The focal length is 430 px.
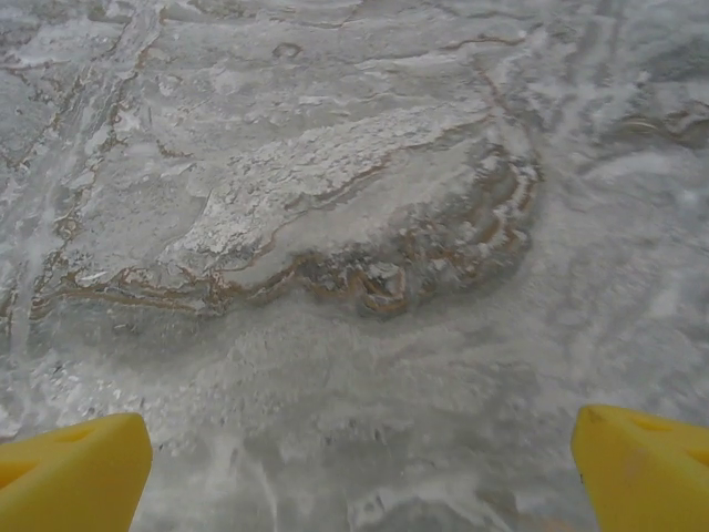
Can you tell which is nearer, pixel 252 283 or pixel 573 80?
pixel 252 283

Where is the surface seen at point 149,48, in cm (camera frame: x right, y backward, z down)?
(-11.0, -22.7, -11.6)

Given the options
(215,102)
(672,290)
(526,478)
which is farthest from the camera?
(215,102)

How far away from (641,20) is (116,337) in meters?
0.30

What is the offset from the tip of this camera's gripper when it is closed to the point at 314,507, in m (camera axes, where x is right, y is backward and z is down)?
(-0.015, -0.052, 0.046)

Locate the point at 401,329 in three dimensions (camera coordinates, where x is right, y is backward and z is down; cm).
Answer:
(1.8, -16.8, 2.4)

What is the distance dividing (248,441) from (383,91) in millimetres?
169

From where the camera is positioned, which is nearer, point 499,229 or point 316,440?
point 316,440

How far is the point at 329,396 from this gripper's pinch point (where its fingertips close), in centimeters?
6.7

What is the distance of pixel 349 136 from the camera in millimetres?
203

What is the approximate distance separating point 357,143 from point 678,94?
0.16 meters

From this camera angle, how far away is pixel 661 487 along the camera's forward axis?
0.07 metres

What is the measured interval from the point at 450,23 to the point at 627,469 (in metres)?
0.23

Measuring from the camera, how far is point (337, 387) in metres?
0.16

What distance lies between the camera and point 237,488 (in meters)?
0.15

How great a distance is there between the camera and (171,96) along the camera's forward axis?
0.703 ft

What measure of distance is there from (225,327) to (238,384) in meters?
0.02

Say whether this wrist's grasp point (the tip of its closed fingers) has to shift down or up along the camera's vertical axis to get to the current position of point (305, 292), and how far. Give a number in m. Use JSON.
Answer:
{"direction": "up", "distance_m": 0.025}

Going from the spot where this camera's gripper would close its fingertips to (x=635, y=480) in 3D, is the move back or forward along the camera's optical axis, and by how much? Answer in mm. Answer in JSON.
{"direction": "back", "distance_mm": 19}

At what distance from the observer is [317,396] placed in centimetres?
15.9

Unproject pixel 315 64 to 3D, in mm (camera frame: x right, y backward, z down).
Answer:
(-21, -221, -103)

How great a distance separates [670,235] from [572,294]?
53mm

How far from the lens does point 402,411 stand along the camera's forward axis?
6.15 inches

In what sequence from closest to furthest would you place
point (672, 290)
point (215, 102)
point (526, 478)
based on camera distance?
point (526, 478), point (672, 290), point (215, 102)

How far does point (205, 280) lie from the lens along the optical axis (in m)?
0.18

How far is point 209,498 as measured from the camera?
0.480 ft

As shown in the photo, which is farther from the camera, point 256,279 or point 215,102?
point 215,102
